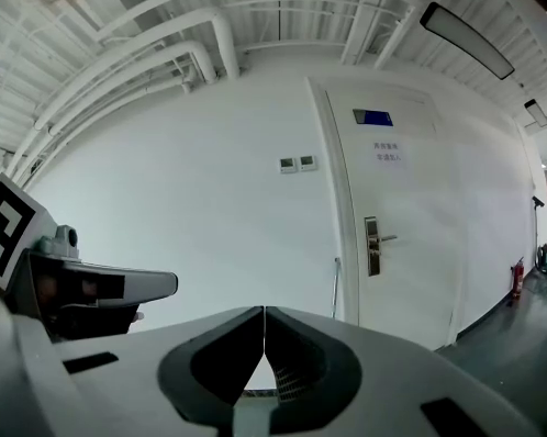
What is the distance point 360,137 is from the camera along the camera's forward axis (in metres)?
0.82

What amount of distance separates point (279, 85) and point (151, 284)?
112.9 centimetres

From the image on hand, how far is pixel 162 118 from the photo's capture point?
2.658 feet

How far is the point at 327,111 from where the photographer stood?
0.82m

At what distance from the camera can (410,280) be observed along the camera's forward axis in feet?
2.53

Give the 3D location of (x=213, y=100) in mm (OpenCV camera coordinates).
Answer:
(-349, -699, 823)

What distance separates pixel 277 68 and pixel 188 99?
1.948 feet

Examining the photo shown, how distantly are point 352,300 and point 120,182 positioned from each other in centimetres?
149.0

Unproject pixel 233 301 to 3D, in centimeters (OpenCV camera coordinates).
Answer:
(-19.8, 41.3, 75.9)

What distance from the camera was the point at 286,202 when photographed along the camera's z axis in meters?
0.80

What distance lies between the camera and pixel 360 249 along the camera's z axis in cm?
78.7

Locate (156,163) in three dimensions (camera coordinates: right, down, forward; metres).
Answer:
(-0.658, -0.315, 0.790)

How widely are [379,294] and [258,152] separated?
3.276ft

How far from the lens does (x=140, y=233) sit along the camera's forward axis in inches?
30.13

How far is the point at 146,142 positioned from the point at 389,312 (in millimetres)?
1742

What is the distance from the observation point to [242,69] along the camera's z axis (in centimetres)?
84.3

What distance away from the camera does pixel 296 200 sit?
2.615 ft

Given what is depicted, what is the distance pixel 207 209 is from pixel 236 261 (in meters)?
0.30
